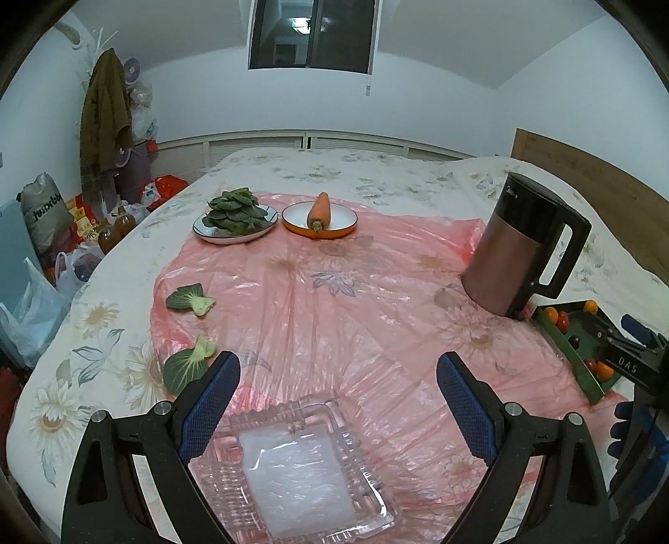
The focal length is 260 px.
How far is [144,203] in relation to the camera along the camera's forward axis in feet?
4.535

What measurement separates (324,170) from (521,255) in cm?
82.9

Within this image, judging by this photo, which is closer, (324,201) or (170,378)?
(170,378)

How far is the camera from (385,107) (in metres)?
1.629

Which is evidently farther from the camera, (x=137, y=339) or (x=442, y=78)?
(x=442, y=78)

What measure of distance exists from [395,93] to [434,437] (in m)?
2.132

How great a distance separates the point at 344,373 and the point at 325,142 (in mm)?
1936

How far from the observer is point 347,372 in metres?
0.275

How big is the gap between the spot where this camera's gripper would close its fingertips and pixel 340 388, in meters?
0.150

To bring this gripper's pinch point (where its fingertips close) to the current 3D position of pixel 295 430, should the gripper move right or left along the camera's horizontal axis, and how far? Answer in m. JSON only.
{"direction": "left", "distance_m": 0.039}

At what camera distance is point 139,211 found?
1.241 meters

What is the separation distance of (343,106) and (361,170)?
102.5 centimetres

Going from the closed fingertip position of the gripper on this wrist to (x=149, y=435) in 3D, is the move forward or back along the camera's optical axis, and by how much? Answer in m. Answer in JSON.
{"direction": "back", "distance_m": 0.081}

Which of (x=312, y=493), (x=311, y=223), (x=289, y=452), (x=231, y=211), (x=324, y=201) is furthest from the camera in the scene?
(x=324, y=201)

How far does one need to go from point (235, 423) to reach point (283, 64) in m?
2.140

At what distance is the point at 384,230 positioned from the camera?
0.569 metres

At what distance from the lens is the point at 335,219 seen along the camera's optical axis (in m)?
0.582

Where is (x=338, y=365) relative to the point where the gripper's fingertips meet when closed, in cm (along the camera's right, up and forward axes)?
(0.3, -6.0, 15.1)

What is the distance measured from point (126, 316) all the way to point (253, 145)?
6.086ft

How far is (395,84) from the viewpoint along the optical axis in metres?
1.503

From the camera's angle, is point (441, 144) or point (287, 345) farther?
point (441, 144)

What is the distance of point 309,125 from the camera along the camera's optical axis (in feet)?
5.542

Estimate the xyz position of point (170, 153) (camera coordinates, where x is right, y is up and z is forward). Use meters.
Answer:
(-1.364, 1.069, 1.604)

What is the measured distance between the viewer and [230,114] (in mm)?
1532

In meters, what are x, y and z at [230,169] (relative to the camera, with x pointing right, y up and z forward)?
(-0.448, 0.481, 0.950)

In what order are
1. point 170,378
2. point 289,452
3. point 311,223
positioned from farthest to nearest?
point 311,223, point 170,378, point 289,452

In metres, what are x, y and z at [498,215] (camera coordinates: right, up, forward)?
(0.275, 0.114, 0.360)
